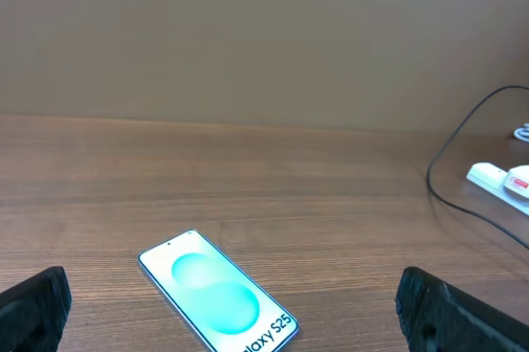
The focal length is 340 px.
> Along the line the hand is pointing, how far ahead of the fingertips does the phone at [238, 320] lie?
11.7 centimeters
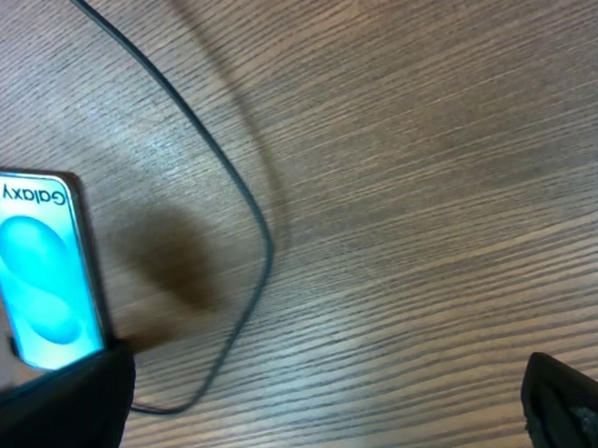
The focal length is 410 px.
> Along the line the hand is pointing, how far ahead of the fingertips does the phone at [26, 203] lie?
14.9 centimeters
